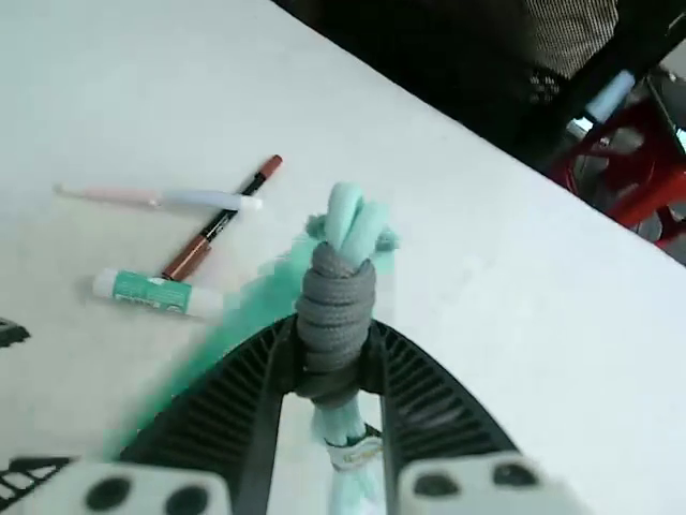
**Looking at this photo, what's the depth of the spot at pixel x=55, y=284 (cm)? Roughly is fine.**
33 centimeters.

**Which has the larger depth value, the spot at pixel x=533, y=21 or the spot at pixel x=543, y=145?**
The spot at pixel x=543, y=145.

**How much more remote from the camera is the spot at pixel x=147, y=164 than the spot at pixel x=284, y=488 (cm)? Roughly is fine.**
9 centimeters.

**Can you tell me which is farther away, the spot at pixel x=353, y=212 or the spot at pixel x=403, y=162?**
The spot at pixel x=403, y=162.

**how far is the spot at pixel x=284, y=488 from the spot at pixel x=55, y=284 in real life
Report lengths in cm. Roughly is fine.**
21 centimeters.

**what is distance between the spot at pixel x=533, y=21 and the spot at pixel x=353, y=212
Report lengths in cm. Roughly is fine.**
53 centimeters.

